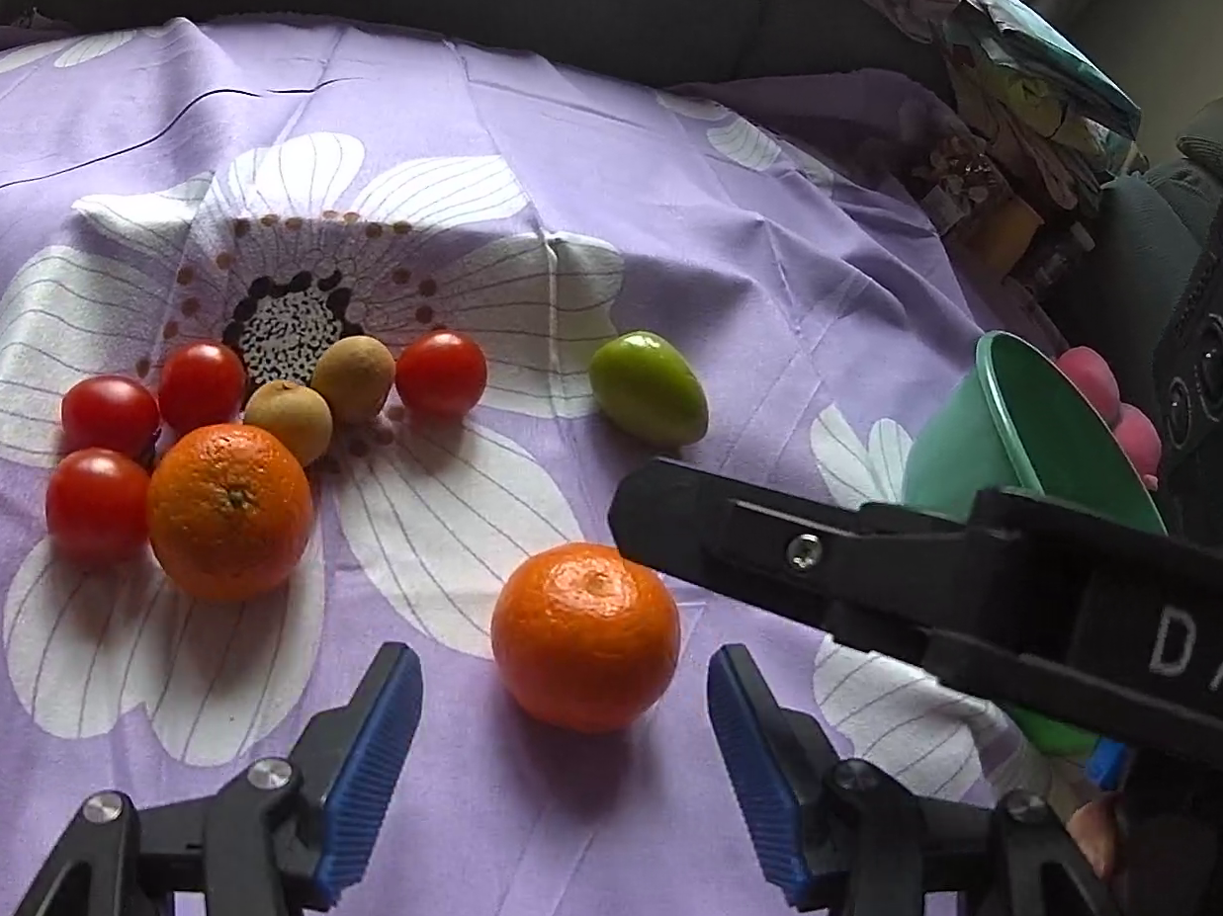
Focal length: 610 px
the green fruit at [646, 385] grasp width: 0.031 m.
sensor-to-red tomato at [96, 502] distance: 0.110 m.
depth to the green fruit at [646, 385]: 0.193 m.
